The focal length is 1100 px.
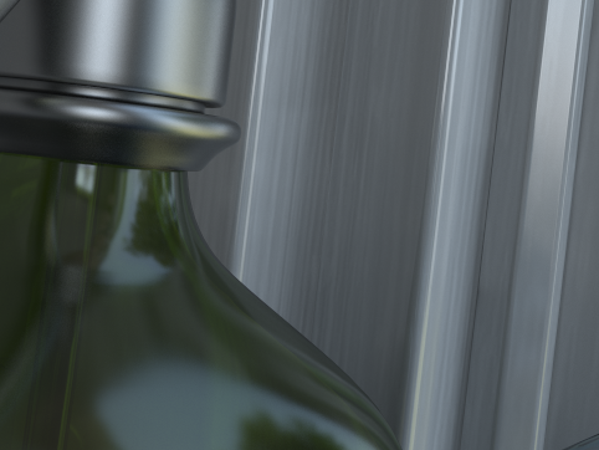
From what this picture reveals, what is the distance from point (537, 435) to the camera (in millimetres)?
282

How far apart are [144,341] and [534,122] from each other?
10.8 feet

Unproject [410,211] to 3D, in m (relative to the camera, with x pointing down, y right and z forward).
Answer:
(0.00, 0.03, 0.27)

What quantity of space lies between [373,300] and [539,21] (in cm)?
8

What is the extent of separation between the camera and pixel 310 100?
0.94 ft

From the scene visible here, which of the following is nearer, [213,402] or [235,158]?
[235,158]

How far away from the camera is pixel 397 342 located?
0.28 meters

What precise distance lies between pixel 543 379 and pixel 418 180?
61mm

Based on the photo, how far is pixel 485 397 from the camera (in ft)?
0.93

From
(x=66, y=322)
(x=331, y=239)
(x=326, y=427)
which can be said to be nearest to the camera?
(x=331, y=239)

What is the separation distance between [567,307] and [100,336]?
11.0 feet

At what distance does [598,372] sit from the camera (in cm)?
28

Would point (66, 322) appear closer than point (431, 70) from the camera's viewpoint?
No

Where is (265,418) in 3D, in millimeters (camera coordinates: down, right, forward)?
(584, -102, 3392)

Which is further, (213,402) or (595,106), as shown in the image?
(213,402)

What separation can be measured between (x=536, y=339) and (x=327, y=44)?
9 centimetres

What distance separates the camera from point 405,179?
28 cm

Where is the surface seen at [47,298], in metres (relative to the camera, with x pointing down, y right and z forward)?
(0.23, -0.80, 3.59)

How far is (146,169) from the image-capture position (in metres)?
3.73

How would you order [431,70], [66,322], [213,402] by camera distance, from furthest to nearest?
[66,322] → [213,402] → [431,70]

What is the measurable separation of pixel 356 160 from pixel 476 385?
66 mm

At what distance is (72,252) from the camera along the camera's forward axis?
6.07 metres

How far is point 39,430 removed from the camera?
583 cm
